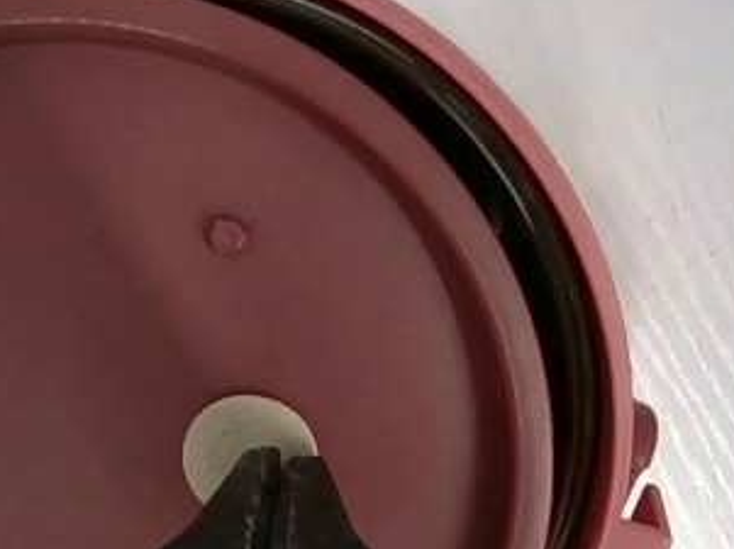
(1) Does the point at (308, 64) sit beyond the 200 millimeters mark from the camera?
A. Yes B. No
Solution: B. No
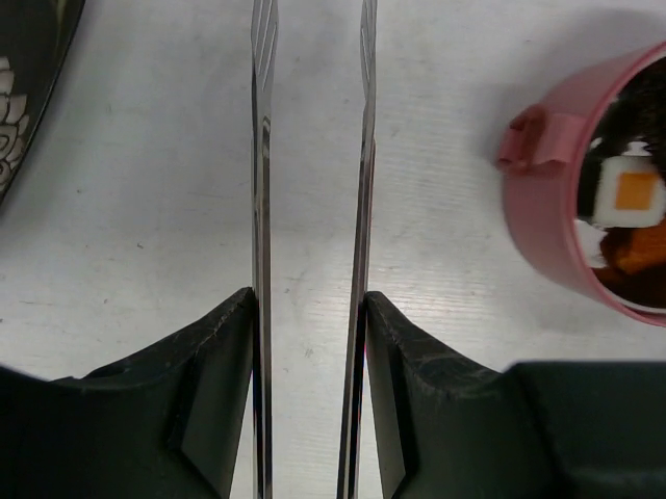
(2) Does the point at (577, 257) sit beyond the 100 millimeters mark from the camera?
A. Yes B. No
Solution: A. Yes
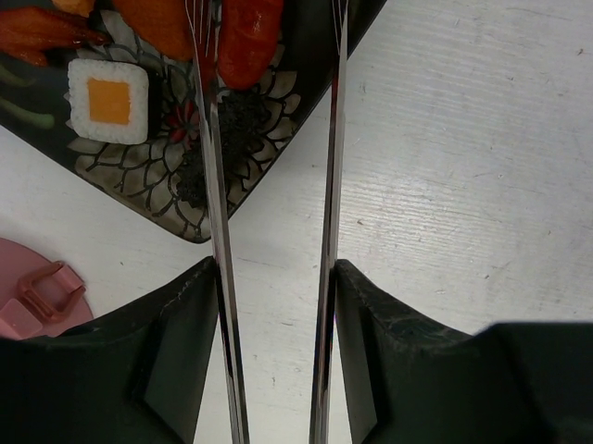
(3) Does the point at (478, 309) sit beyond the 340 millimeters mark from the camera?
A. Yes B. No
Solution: B. No
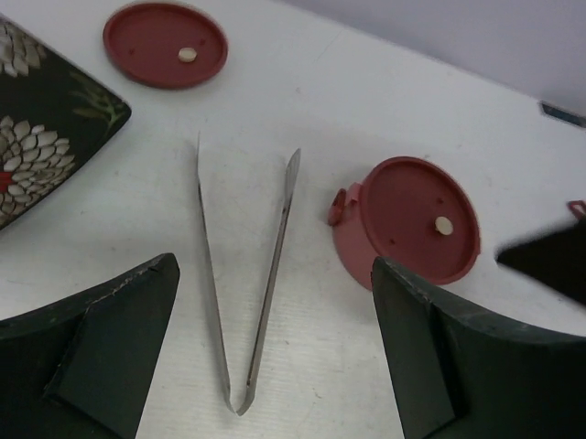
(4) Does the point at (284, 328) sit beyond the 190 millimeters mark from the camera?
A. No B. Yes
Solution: B. Yes
